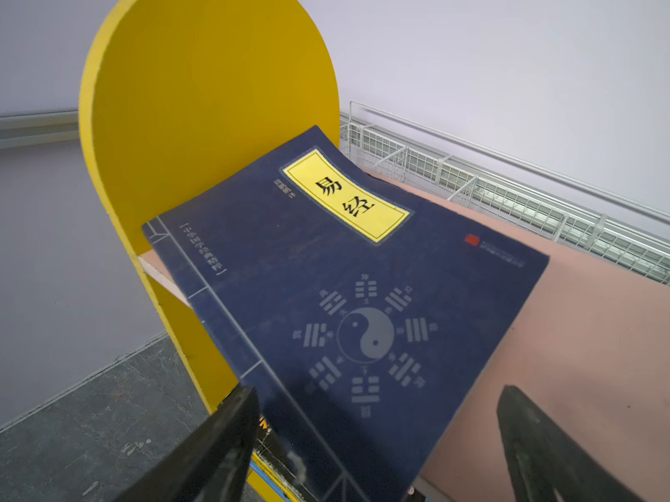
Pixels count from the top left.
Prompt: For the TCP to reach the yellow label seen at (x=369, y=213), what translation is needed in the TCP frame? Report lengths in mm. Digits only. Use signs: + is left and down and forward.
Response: (3, -23, 102)

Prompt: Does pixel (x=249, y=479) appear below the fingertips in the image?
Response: yes

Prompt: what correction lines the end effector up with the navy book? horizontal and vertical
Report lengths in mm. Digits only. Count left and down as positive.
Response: (8, -4)

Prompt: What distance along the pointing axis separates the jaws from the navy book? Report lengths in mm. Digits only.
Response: 48

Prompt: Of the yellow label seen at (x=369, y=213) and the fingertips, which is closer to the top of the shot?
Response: the yellow label seen at (x=369, y=213)

